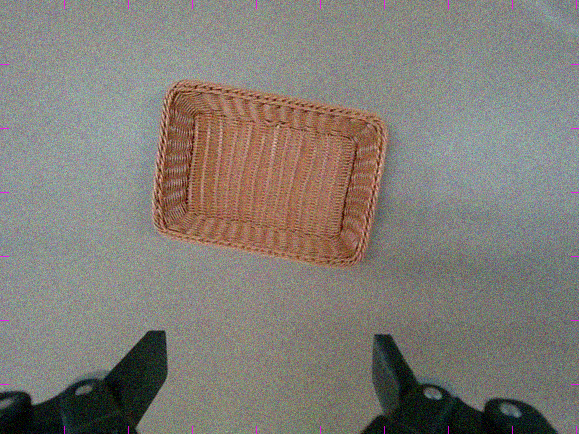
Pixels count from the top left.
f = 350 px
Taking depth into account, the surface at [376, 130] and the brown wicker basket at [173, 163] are thirty-two centimetres apart.
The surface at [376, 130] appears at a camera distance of fifty-three centimetres.
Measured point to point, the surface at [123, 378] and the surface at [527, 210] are sixty-eight centimetres apart.
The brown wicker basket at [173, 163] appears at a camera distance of fifty-six centimetres.
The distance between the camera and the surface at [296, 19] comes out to fifty-six centimetres.
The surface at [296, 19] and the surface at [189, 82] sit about twenty centimetres from each other.
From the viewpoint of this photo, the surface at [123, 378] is eleven centimetres away.
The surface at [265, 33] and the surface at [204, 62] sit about eleven centimetres from each other.
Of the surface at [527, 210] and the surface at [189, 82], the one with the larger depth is the surface at [527, 210].
